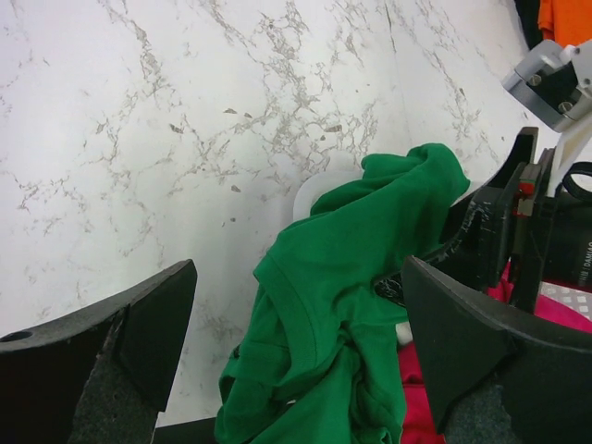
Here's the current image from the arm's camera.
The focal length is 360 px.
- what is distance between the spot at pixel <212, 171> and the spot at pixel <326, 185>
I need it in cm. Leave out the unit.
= 13.8
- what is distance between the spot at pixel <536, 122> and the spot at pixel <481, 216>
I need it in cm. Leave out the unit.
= 52.9
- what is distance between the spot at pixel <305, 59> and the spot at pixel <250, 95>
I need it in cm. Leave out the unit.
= 9.7
